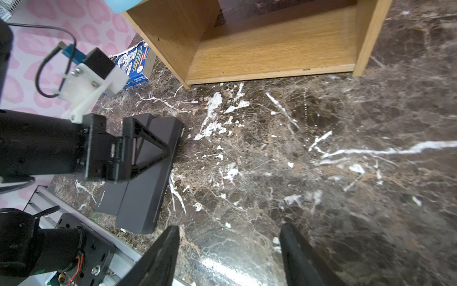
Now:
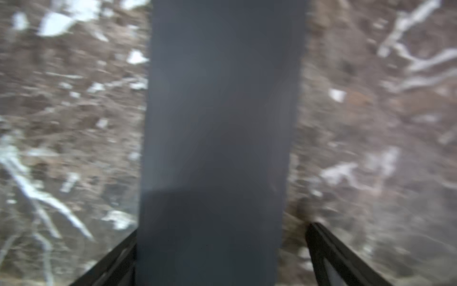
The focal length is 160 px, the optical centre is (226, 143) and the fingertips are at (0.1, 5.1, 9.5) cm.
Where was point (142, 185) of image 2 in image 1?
[210, 193]
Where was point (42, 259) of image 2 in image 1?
[166, 220]
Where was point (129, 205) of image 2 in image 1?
[203, 201]
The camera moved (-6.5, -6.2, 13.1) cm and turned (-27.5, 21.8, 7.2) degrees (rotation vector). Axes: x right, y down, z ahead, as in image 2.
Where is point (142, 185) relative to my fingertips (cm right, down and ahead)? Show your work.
Match in image 1: (210, 193)
Lens distortion: small, but non-square pixels can throw off triangulation
Depth ≈ 9.3 cm
Right of the camera ≈ -4.9 cm
Down from the camera ≈ 2.2 cm
From the fingertips = (right, down, depth) - fingertips = (-4.9, 2.2, 9.3) - (0.1, 5.1, 9.5) = (-5.0, -2.9, -0.2) cm
Between the fingers? no
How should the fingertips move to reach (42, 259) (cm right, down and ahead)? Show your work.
Match in image 1: (166, 220)
Lens distortion: small
Corrected for the turn = (166, 220) rotated by (27.5, -21.8, -7.2) degrees = (102, 156)
Disparity in y = 156 - 259 = -103 px
Pixels from centre = 156 - 143 = 13 px
Depth = (focal length * move down - pixels from centre * move ahead) / disparity = (160 * (-6.2) - 13 * 13.1) / (-103) = (-992 - 170.3) / (-103) = -1162.3 / (-103) = 11.3 cm
Right of the camera ≈ -13.0 cm
Down from the camera ≈ 7.7 cm
From the fingertips = (right, down, depth) - fingertips = (-13.0, 7.7, 11.3) - (0.1, 5.1, 9.5) = (-13.1, 2.6, 1.8) cm
Between the fingers? no
